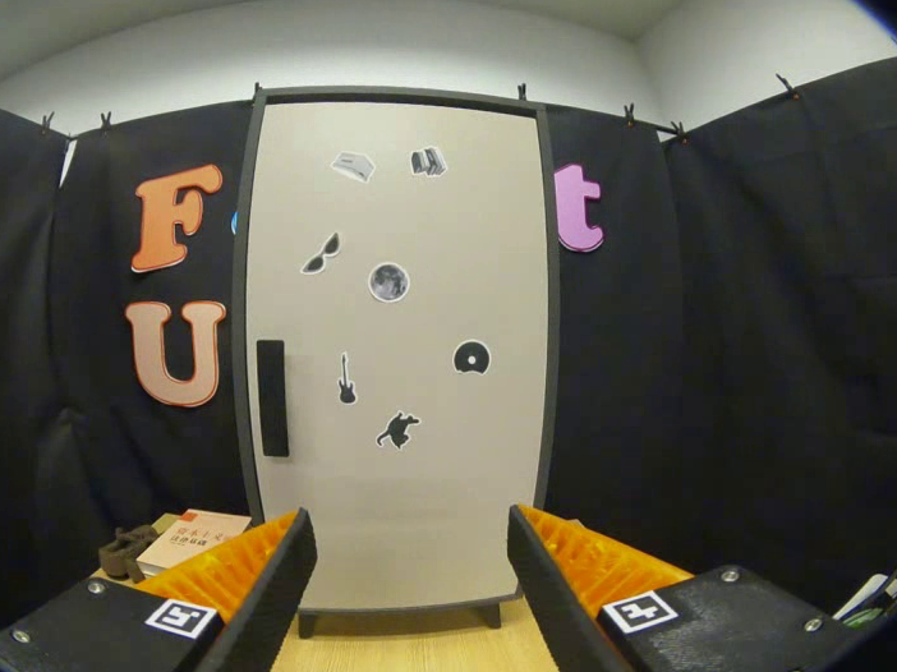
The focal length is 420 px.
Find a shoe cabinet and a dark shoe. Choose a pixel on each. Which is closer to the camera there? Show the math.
Shoe cabinet: pixel (396, 504), depth ≈ 41.8 cm
Dark shoe: pixel (128, 551), depth ≈ 57.8 cm
Compare the depths: 41.8 < 57.8
Closer to the camera: shoe cabinet
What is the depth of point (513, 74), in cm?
103.2
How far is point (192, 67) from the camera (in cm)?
95.4
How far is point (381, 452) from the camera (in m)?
0.413
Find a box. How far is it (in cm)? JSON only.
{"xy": [192, 538], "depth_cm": 61.6}
